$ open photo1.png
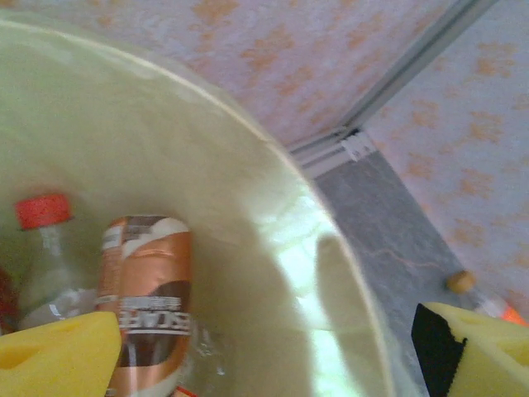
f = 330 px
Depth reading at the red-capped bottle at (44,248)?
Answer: about 21.6 cm
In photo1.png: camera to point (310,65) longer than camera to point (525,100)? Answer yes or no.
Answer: no
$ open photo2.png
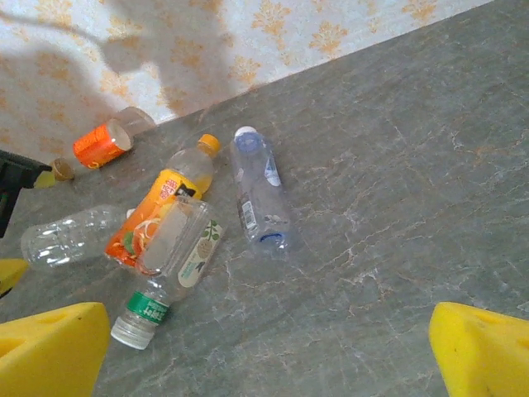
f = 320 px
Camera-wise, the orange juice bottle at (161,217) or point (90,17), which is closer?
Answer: the orange juice bottle at (161,217)
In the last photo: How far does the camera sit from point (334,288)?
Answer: about 31.1 cm
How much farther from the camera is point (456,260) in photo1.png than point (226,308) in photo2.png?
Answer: 24.4 cm
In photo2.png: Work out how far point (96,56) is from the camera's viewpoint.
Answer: about 51.1 cm
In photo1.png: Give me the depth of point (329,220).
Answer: about 13.7 cm
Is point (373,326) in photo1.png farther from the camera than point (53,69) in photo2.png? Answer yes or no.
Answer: no
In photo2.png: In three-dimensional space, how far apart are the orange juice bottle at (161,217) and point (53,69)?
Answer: about 35.3 cm
